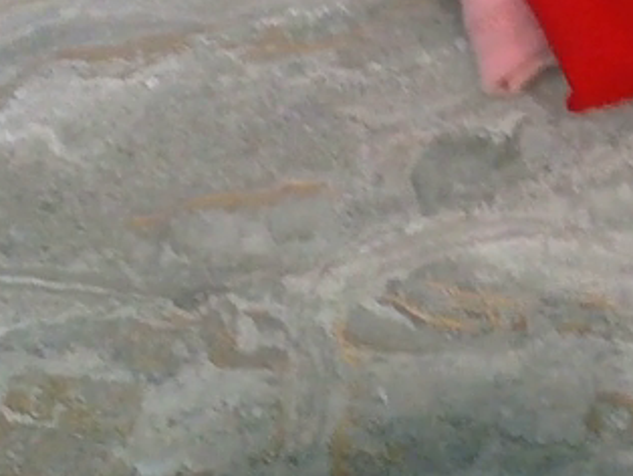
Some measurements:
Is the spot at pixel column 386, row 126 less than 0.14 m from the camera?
No.

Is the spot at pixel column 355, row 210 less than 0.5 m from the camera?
Yes.

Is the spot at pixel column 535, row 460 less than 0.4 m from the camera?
Yes.

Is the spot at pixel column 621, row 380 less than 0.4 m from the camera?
Yes.

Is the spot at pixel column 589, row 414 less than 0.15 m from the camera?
No.

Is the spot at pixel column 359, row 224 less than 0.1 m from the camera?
No.

